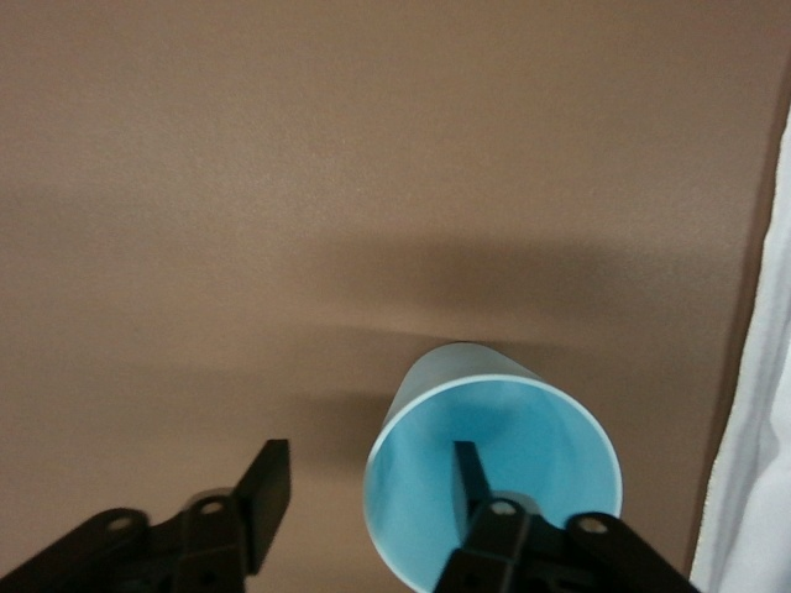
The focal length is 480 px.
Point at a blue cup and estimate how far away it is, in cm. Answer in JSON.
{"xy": [545, 451], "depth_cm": 19.3}
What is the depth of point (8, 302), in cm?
21.5
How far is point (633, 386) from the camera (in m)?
0.22
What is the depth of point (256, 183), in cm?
20.8
